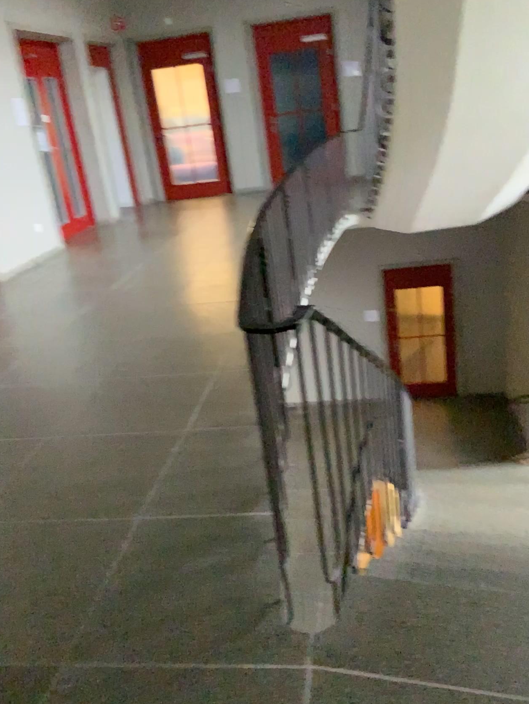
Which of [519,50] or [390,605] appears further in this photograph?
[519,50]

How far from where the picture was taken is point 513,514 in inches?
150

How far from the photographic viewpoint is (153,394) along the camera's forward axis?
3.51 meters

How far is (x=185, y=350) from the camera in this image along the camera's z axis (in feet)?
13.3

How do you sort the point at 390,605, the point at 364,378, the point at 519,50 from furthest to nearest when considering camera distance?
1. the point at 519,50
2. the point at 364,378
3. the point at 390,605

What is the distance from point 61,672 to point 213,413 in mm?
1490

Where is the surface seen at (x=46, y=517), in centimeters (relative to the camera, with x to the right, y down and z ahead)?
(-82, 62, 258)

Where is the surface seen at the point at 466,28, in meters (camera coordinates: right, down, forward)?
(1.16, -1.87, 3.78)

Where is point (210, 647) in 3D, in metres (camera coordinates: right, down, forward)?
(-0.15, 0.81, 1.88)

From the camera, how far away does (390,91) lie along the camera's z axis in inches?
176

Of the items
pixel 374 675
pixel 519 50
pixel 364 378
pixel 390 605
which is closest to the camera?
pixel 374 675

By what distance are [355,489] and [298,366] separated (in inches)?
25.8

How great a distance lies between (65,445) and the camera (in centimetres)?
311

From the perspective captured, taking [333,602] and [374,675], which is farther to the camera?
[333,602]

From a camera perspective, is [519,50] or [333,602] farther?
[519,50]

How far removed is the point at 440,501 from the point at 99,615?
2880 millimetres

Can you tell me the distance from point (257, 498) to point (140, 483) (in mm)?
516

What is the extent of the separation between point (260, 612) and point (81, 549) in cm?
73

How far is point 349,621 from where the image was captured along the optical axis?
74.1 inches

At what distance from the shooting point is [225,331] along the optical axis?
169 inches

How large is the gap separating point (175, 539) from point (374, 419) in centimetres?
105

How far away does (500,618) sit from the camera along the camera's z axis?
184 centimetres

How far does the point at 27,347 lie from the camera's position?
176 inches
